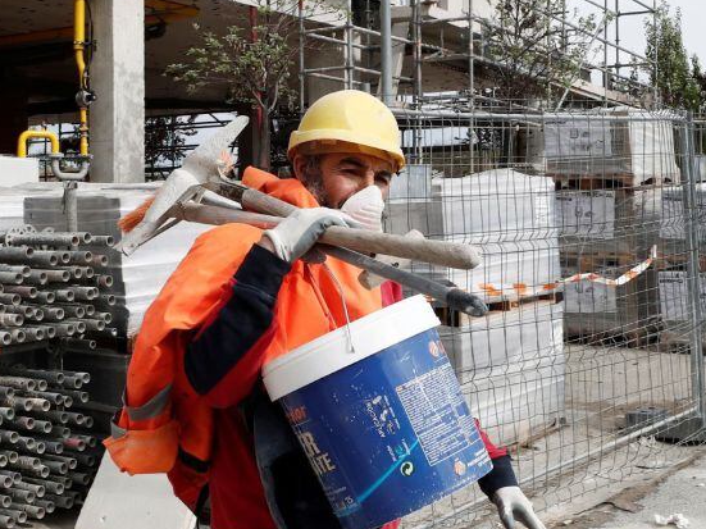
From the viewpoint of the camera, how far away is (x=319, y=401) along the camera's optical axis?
207cm

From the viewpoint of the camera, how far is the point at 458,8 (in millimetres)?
21348

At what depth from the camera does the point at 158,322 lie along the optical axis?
2.11 metres

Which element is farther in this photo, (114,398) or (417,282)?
(114,398)

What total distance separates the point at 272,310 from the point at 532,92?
56.0ft

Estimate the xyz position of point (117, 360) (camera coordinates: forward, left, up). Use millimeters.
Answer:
(5848, 1239, -503)

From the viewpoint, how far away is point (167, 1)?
1575cm

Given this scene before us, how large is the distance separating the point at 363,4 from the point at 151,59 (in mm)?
5040

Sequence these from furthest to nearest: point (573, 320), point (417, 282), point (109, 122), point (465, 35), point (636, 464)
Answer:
point (465, 35) > point (109, 122) > point (573, 320) > point (636, 464) > point (417, 282)

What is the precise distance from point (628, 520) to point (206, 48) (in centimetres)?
1183

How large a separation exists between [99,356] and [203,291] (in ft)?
13.1

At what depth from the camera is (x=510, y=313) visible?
6.68m

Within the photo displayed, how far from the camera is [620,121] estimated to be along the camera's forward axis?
6.86 meters

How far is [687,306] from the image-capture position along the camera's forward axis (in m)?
7.20

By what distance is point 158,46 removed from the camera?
20.2m

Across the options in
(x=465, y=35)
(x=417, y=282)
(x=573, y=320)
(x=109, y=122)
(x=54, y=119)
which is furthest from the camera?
(x=54, y=119)

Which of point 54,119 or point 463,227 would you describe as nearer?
point 463,227

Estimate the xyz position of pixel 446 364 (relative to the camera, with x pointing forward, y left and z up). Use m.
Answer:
(2.23, -0.19, -0.20)

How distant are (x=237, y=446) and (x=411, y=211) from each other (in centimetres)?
398

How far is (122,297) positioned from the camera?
19.0ft

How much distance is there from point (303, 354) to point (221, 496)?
41cm

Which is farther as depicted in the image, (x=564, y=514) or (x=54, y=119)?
(x=54, y=119)

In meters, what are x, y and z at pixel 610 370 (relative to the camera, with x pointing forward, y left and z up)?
(8.24, -1.89, -0.78)
